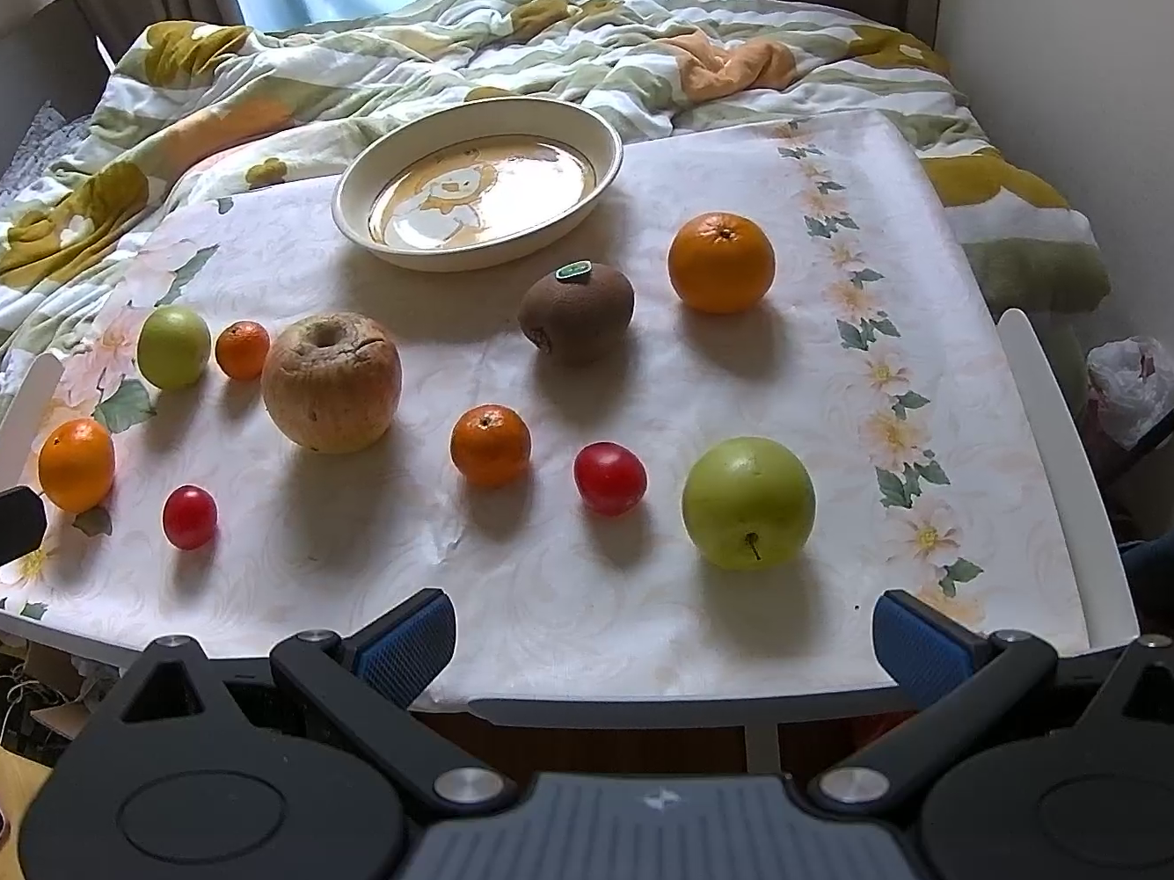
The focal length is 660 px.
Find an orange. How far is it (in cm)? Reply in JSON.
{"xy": [721, 262], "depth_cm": 32.3}
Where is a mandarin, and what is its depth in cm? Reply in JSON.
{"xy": [490, 445], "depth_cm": 27.5}
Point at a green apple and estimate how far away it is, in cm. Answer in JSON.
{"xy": [749, 502], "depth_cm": 24.2}
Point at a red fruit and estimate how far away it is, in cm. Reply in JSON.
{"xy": [611, 478], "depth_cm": 27.1}
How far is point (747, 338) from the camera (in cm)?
34.4
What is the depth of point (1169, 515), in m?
0.66
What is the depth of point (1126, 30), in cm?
58.5
